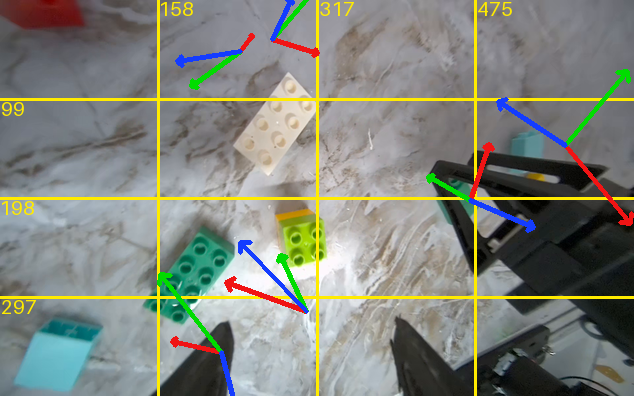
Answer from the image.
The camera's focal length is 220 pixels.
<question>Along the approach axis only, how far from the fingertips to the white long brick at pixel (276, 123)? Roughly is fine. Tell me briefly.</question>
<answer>The white long brick at pixel (276, 123) is 108 millimeters ahead.</answer>
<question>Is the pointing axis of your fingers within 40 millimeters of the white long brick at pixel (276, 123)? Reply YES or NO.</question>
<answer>NO</answer>
